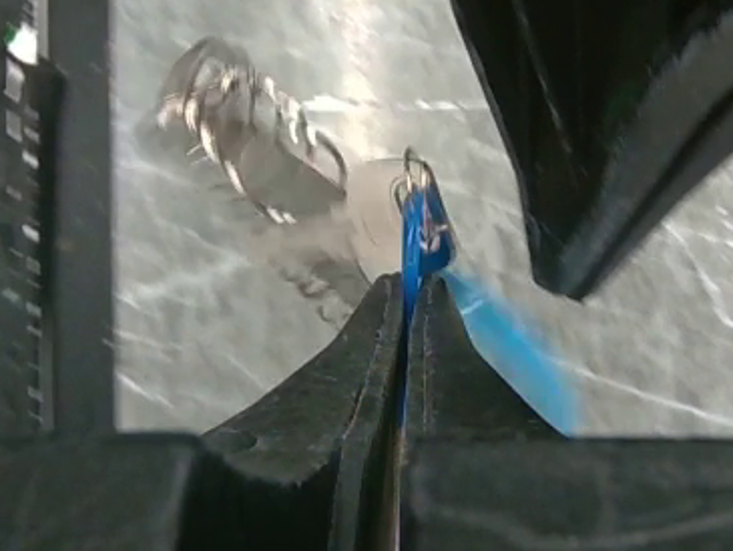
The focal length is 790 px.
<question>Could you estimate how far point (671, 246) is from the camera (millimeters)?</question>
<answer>476 mm</answer>
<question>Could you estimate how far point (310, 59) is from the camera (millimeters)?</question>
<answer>447 mm</answer>
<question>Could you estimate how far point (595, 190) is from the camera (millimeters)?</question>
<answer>153 mm</answer>
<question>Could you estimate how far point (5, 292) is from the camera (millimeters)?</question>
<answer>417 mm</answer>
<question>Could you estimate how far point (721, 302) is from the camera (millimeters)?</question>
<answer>479 mm</answer>
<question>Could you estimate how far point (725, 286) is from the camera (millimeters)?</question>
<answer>480 mm</answer>
